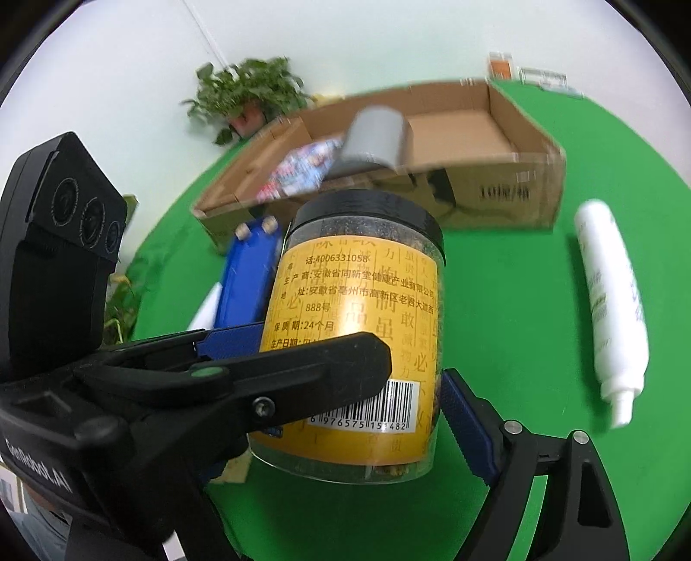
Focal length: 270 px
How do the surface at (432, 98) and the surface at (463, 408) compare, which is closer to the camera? The surface at (463, 408)
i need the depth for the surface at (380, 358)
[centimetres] 7.8 centimetres
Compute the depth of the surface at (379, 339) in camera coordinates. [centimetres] 7.9 centimetres
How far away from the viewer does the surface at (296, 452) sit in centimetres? 7.9 centimetres
